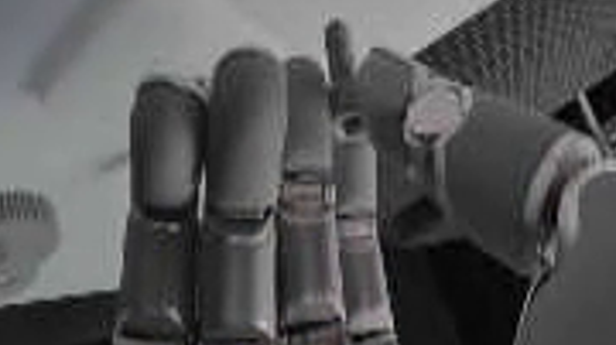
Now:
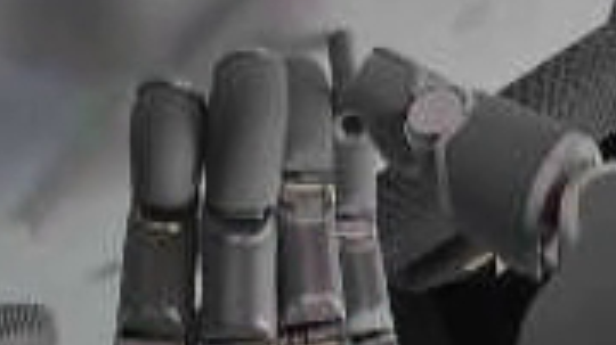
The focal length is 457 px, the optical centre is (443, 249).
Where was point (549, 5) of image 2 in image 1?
out of view
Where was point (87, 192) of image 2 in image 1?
[97, 65]
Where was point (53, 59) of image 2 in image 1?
out of view
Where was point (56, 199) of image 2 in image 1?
[66, 68]
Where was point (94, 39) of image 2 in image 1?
out of view
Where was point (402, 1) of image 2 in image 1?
out of view
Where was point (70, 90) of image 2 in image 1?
out of view
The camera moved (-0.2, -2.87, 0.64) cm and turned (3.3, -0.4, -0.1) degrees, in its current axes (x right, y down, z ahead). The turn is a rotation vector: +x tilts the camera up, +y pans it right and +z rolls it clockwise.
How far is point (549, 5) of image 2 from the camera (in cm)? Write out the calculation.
In image 1: out of view, so can't triangulate
Estimated depth ~ 19.0 cm
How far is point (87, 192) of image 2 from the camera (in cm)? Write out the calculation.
In image 1: (97, 65)
Lens distortion: too large to triangulate
Estimated depth ~ 11.9 cm
